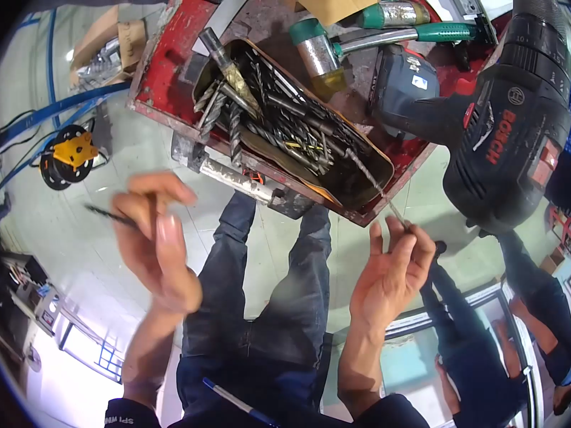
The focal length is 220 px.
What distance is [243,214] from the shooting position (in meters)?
0.754

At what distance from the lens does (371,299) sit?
21.7 cm

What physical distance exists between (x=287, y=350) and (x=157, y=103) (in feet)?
1.671

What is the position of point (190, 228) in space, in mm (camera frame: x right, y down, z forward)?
(-542, 82, 1164)

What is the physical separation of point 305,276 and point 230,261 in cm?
20.7

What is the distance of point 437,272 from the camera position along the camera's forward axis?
116.0 centimetres

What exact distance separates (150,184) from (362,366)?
352mm

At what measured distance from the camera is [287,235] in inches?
47.11

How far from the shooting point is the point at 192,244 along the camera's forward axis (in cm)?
121.7

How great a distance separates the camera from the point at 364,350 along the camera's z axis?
24.6 cm

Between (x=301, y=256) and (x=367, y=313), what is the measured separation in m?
0.396

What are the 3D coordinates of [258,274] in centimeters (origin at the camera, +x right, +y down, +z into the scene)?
(-16.8, 36.6, 129.2)

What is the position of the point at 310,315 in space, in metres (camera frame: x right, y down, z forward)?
(0.055, 0.241, 0.482)

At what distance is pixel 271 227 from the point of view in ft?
3.897

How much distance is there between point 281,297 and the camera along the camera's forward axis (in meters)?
0.520

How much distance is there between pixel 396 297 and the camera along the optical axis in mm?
199

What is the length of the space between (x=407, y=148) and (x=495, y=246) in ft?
6.435
